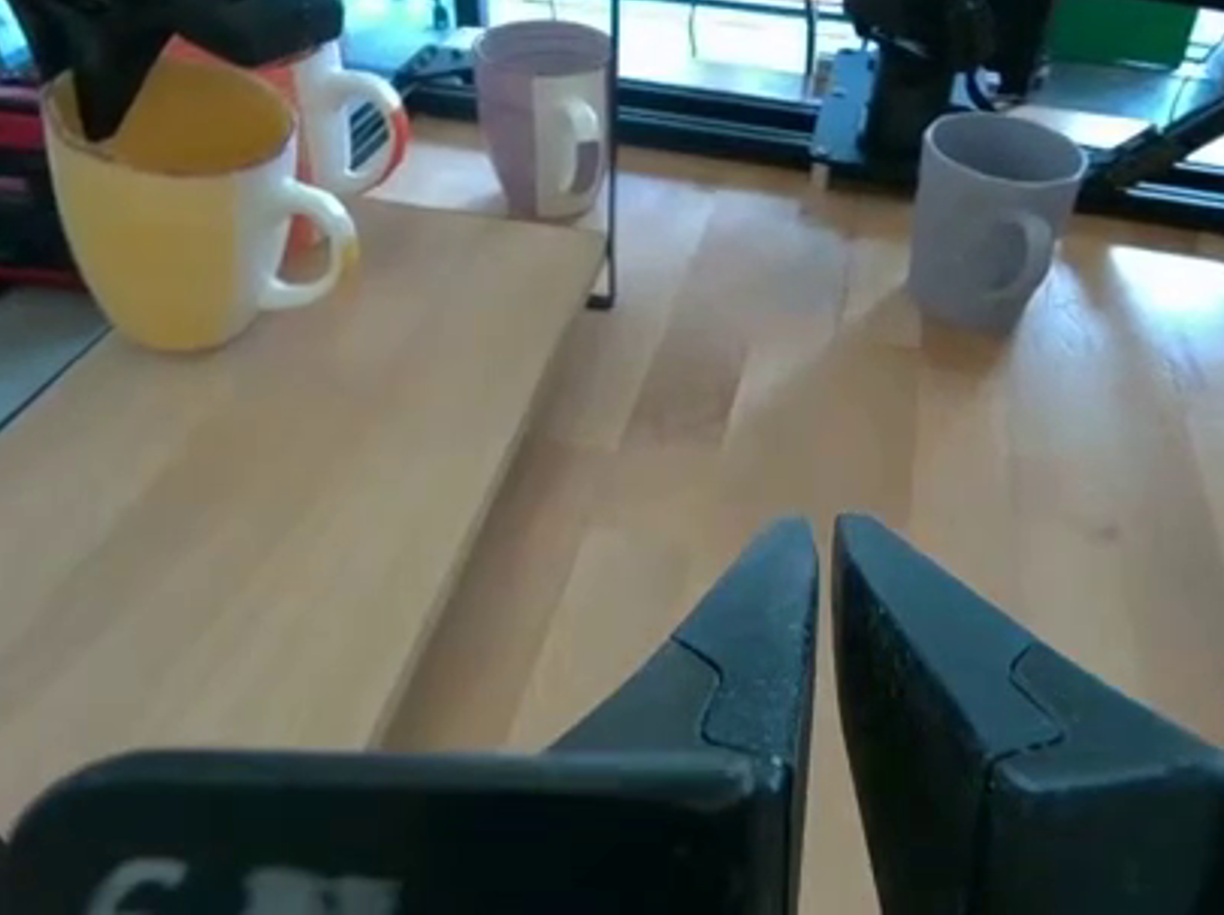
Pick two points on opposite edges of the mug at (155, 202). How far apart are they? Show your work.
Physical size ≈ 9.6 cm
Edges: (69, 243), (293, 138)
Size in pixels = √((293 − 69)² + (243 − 138)²) = 247 px
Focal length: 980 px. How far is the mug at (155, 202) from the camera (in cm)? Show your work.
Distance = focal length × physical size ÷ size in pixels = 980 × 9.6 ÷ 247 = 38.1 cm
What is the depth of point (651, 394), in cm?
50.4
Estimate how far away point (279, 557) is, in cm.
35.0
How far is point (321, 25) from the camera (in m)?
0.356
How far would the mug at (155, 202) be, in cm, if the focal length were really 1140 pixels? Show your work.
Distance = focal length × physical size ÷ size in pixels = 1140 × 9.6 ÷ 247 = 44.3 cm
